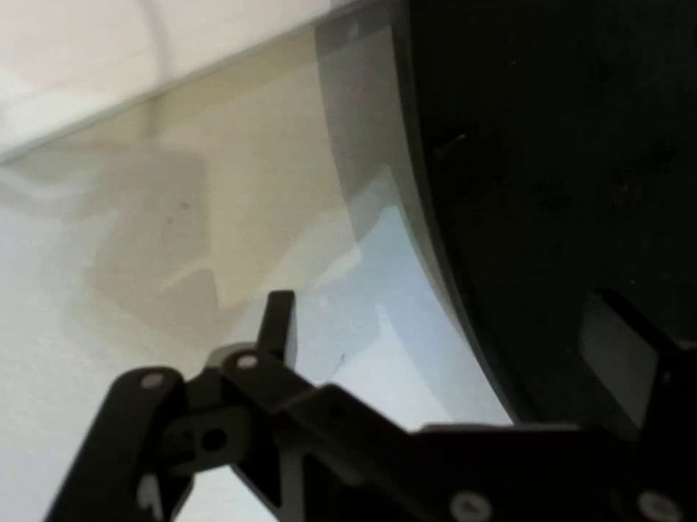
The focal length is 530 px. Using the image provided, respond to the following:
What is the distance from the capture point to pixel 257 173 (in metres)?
0.220

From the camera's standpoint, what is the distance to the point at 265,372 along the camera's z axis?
0.111 m

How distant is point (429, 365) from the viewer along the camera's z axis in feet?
0.910

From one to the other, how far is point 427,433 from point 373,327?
16.0 cm

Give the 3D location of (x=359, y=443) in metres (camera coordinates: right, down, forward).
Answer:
(0.002, 0.029, 0.084)

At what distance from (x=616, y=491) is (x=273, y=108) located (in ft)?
0.608

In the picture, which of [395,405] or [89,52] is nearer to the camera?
[89,52]

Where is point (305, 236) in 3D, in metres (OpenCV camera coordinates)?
(-0.019, -0.011, 0.233)

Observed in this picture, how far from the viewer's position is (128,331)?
20.2cm

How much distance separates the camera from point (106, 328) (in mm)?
198

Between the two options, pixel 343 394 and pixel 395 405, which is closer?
pixel 343 394

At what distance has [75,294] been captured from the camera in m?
0.192

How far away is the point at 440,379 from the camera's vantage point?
28.2 cm

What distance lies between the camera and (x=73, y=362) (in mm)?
194

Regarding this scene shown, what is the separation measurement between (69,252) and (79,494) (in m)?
0.132

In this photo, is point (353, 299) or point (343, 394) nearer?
point (343, 394)

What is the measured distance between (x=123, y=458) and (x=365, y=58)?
8.00 inches

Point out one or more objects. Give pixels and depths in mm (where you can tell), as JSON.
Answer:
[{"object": "light wall", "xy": [57, 304], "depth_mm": 190}, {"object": "dark lid", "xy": [586, 160]}]
